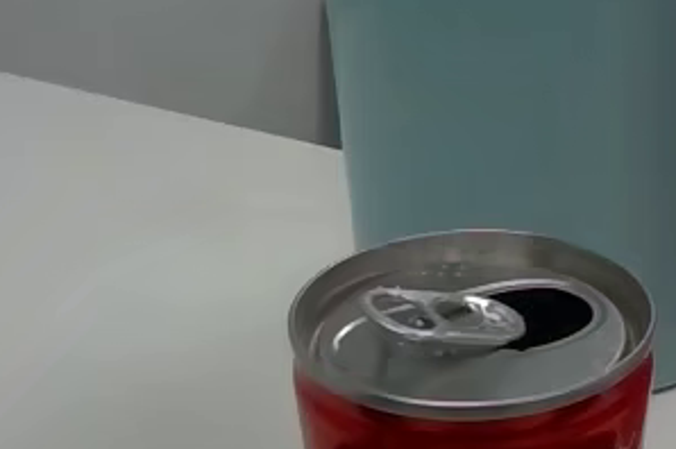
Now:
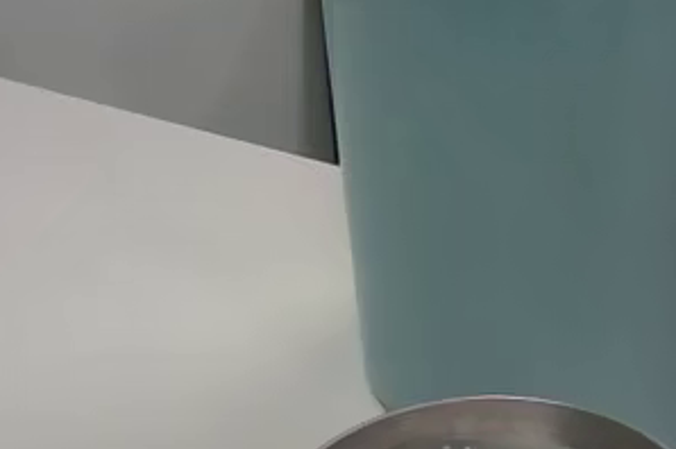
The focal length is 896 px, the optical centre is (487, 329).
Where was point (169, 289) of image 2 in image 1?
[185, 249]
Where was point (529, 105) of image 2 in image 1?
[501, 48]
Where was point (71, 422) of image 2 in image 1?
[95, 354]
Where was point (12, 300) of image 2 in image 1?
[42, 257]
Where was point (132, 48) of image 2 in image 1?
[153, 64]
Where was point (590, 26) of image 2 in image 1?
out of view
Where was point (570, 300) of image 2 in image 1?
[540, 227]
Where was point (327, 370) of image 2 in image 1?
hidden
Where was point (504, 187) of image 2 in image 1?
[480, 123]
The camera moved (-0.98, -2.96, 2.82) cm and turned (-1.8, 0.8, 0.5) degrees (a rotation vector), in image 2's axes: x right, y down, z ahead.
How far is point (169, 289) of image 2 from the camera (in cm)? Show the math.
Match in image 1: (185, 249)
Lens distortion: small
Without the rotation = (185, 249) rotated by (1.8, -0.8, -0.5) degrees = (169, 223)
Disparity in y = 223 − 289 = -66 px
Pixels from centre = 223 − 329 = -106 px
Depth = (focal length × move down − pixels from centre × move ahead) / disparity = (896 × (-2.96) − (-106) × 2.82) / (-66) = (-2652.16 − (-298.92)) / (-66) = -2353.24 / (-66) = 35.7 cm
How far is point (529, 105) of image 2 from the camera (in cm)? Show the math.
Match in image 1: (501, 48)
Lens distortion: small
Without the rotation = (501, 48) rotated by (1.8, -0.8, -0.5) degrees = (486, 17)
Disparity in y = 17 − 105 = -88 px
Pixels from centre = 17 − 329 = -312 px
Depth = (focal length × move down − pixels from centre × move ahead) / disparity = (896 × (-2.96) − (-312) × 2.82) / (-88) = (-2652.16 − (-879.84)) / (-88) = -1772.32 / (-88) = 20.1 cm
